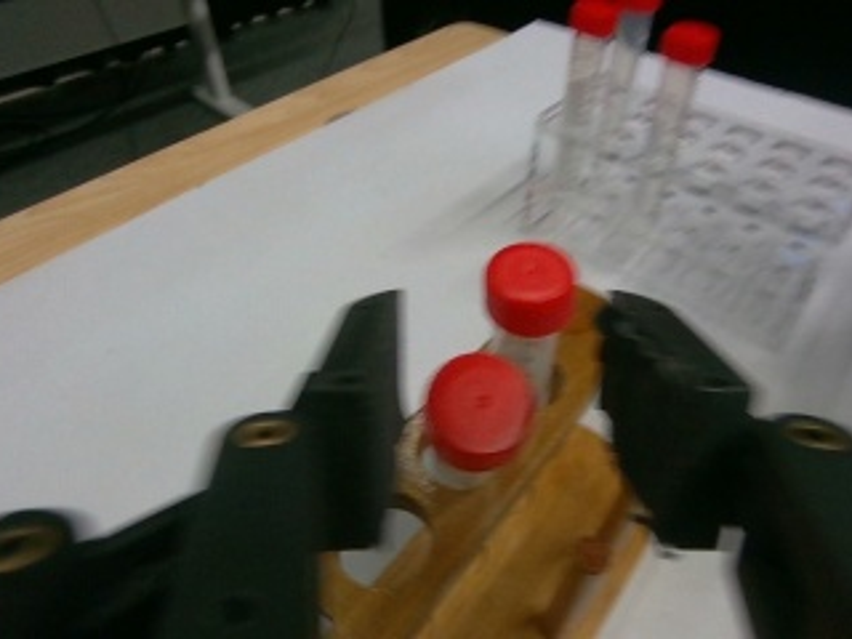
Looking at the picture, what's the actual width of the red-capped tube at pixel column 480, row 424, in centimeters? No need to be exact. roughly 2 cm
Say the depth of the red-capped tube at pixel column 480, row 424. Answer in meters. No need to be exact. roughly 0.10 m
